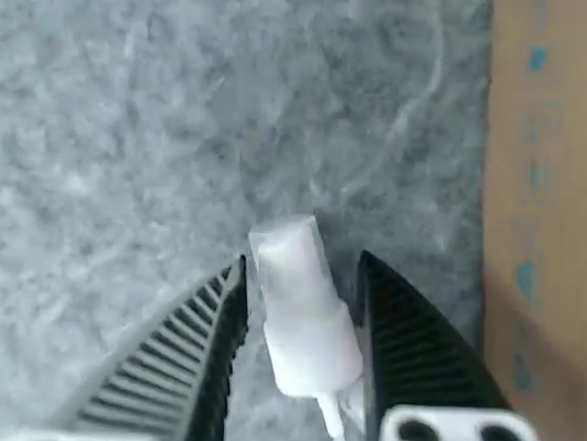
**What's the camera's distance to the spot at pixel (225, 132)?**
Looks like 12.5 centimeters.

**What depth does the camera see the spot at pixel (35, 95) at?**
12.6 centimeters from the camera.

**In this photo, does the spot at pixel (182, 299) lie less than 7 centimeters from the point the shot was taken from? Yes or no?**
No

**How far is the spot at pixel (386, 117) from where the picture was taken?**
12.5 centimeters or so.

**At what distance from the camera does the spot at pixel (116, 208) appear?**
Roughly 13.0 centimeters.

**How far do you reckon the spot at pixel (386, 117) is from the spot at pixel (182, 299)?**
Roughly 6.8 centimeters.

